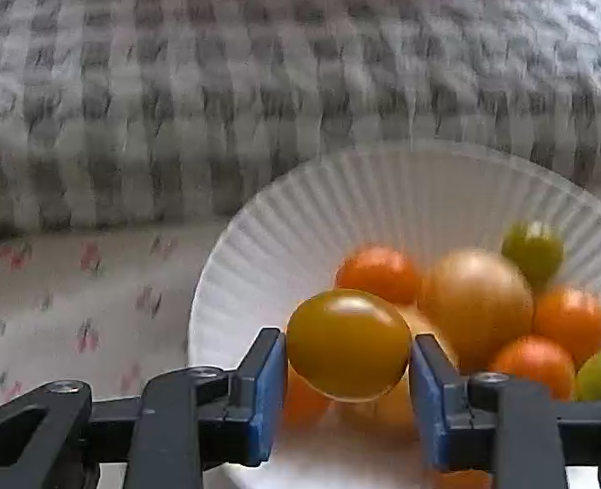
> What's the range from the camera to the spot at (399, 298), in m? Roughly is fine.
Approximately 0.26 metres
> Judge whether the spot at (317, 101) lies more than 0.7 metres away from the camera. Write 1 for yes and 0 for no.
0
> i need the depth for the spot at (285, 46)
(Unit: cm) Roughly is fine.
Approximately 33 centimetres
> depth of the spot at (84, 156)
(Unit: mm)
Approximately 296 millimetres
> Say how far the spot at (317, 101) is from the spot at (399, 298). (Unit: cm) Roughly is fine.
Approximately 12 centimetres
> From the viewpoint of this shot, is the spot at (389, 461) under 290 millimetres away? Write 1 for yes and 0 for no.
1
